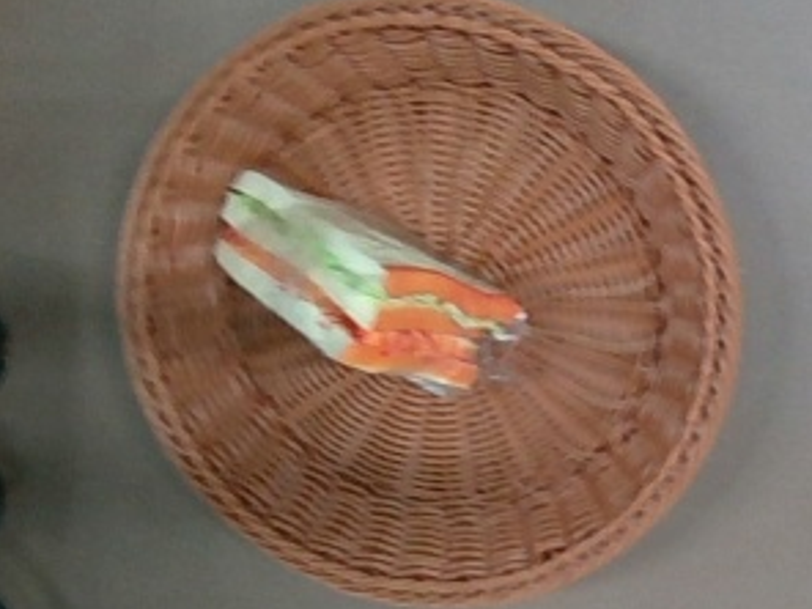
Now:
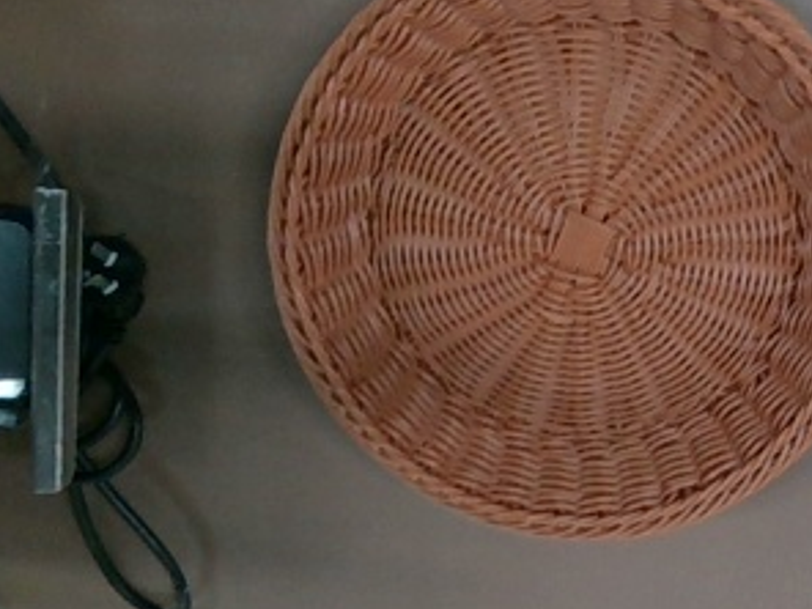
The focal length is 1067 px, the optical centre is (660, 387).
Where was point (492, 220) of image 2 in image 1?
hidden
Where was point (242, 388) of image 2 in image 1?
[105, 459]
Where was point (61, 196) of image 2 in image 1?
out of view
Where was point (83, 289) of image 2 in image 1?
out of view
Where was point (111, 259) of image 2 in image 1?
out of view
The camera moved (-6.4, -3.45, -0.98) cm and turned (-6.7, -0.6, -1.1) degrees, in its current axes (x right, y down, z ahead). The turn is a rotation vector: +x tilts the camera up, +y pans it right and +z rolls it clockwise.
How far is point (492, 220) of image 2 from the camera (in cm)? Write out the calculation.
Match in image 1: hidden, so can't triangulate
Depth ≈ 54.1 cm
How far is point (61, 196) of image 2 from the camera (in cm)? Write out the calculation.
Match in image 1: out of view, so can't triangulate
Depth ≈ 47.2 cm
